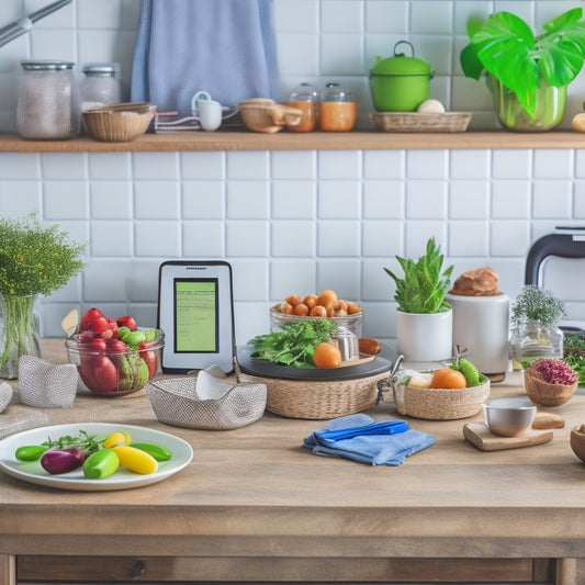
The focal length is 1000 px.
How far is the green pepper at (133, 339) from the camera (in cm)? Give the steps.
Edge pixels: (121, 338), (146, 338)
Actual size ≈ 5.2 cm
Apparent size = 146 − 121 = 25 px
Distance = focal length × actual size / apparent size = 1000 × 5.2 / 25 = 208.0 cm
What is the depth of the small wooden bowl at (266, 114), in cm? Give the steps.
Edge pixels: (239, 114), (302, 114)
Actual size ≈ 15.2 cm
Apparent size = 302 − 239 = 63 px
Distance = focal length × actual size / apparent size = 1000 × 15.2 / 63 = 241.3 cm
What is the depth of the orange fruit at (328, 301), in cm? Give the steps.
Edge pixels: (327, 289), (327, 316)
Actual size ≈ 6.3 cm
Apparent size = 316 − 289 = 27 px
Distance = focal length × actual size / apparent size = 1000 × 6.3 / 27 = 233.3 cm
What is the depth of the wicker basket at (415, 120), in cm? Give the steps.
Edge pixels: (372, 122), (470, 122)
Actual size ≈ 23.8 cm
Apparent size = 470 − 372 = 98 px
Distance = focal length × actual size / apparent size = 1000 × 23.8 / 98 = 242.9 cm
